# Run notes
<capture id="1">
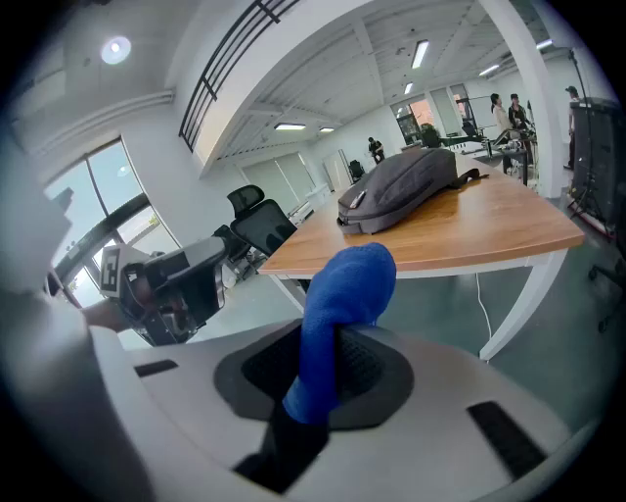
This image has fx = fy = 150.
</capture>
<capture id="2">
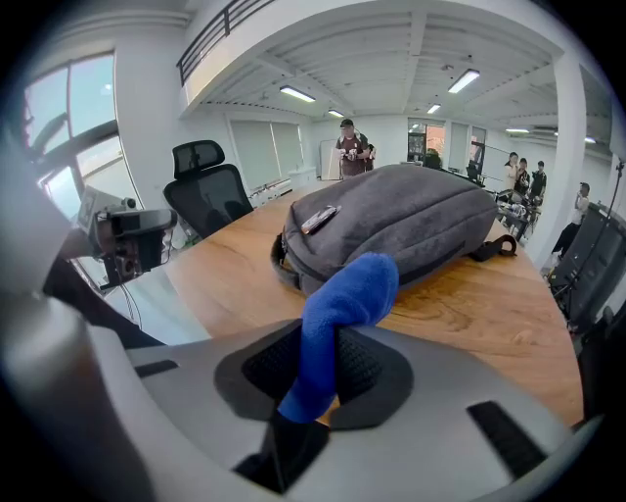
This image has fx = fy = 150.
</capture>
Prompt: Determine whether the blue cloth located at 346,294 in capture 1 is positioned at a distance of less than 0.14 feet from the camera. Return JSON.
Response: {"value": false}

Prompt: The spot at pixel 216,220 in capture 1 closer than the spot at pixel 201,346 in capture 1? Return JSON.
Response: {"value": false}

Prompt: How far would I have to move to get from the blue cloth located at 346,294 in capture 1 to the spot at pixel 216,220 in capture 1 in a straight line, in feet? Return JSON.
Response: {"value_ft": 12.7}

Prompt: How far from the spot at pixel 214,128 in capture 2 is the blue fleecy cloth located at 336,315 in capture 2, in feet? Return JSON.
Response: {"value_ft": 14.2}

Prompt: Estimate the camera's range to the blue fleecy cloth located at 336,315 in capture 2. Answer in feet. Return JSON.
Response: {"value_ft": 0.3}

